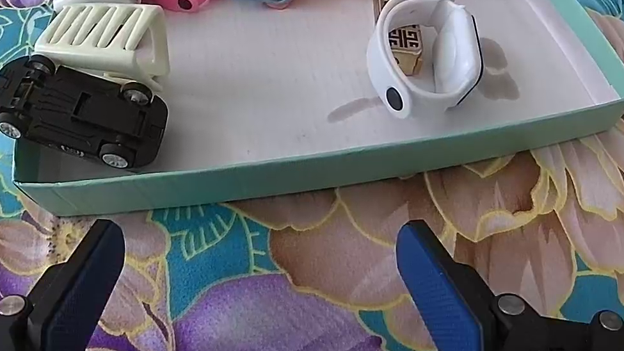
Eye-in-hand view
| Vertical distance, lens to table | 14.2 centimetres |
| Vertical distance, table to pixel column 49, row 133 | 3.2 centimetres |
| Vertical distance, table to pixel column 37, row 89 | 3.7 centimetres |
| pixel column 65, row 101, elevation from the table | 3.2 centimetres |
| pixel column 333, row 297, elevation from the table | 0.0 centimetres |
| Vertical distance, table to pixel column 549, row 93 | 0.0 centimetres |
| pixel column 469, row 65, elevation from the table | 3.0 centimetres |
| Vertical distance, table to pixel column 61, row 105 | 3.2 centimetres |
